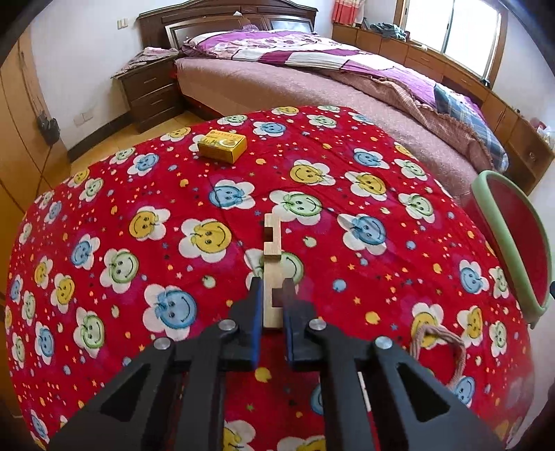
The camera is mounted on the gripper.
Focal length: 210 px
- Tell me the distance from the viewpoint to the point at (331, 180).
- 18 cm.
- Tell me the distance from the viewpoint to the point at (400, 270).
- 13 cm.
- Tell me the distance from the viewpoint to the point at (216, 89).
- 93 cm.
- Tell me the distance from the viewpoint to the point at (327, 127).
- 24 cm.
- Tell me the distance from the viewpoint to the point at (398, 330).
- 11 cm.
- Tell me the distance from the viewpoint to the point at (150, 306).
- 11 cm.
